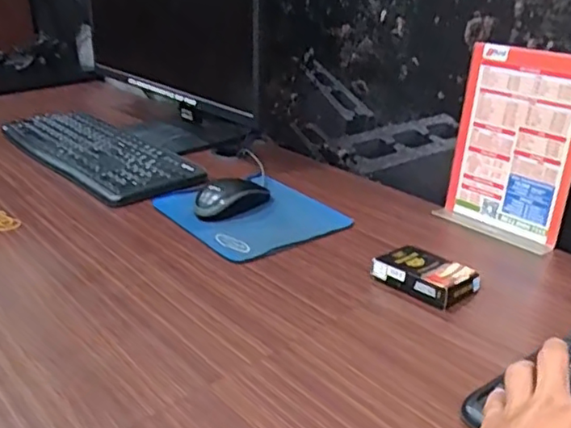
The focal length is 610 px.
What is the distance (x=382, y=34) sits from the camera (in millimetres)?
856

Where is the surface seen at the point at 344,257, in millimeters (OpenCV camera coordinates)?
(67, 49, 693)

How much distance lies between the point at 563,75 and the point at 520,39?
6.7 centimetres

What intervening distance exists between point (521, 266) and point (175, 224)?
40.3cm

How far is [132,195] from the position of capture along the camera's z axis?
0.83m

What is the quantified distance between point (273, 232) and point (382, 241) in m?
0.13

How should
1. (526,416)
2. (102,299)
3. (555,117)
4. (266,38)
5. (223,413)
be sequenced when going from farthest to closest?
(266,38) → (555,117) → (102,299) → (223,413) → (526,416)

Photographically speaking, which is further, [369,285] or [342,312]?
[369,285]

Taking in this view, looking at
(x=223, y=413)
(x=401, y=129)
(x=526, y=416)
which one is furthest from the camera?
(x=401, y=129)

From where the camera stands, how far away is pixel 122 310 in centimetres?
58.9

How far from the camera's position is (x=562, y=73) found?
26.08 inches

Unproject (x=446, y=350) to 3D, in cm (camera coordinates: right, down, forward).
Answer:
(14.0, 11.9, 53.2)

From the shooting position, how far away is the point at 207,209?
763 millimetres

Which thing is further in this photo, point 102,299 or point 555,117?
point 555,117

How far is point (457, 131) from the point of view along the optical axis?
0.78m

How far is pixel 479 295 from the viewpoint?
606 mm

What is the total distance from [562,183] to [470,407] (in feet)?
1.12

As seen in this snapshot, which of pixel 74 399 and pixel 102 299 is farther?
pixel 102 299

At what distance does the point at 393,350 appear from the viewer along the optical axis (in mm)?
525

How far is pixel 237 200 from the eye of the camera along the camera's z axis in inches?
30.37

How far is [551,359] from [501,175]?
0.38m

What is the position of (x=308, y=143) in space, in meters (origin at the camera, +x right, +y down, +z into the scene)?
(0.040, -0.120, 1.041)

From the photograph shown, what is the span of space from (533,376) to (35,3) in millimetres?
2049
